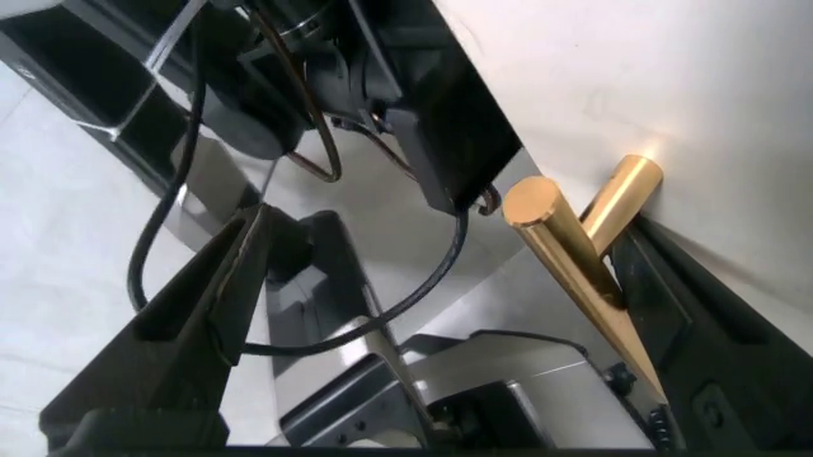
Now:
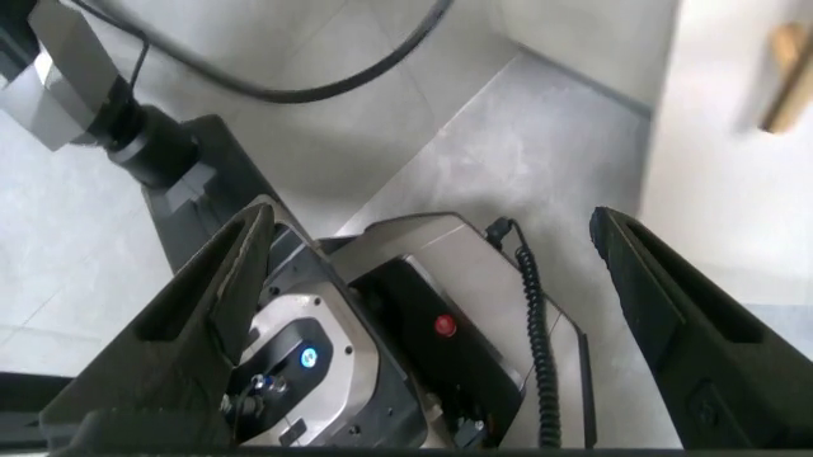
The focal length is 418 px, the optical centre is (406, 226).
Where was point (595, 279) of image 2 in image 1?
out of view
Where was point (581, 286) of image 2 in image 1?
out of view
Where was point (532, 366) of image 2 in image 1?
out of view
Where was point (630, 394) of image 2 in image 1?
out of view
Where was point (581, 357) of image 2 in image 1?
out of view
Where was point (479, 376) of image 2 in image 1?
out of view
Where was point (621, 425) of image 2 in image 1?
out of view
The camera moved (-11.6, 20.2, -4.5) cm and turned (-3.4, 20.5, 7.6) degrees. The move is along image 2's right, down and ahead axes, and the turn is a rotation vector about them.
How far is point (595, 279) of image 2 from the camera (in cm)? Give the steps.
In image 1: out of view, so can't triangulate
Depth ≈ 71.8 cm
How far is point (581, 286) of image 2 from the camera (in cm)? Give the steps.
In image 1: out of view, so can't triangulate
Depth ≈ 72.6 cm
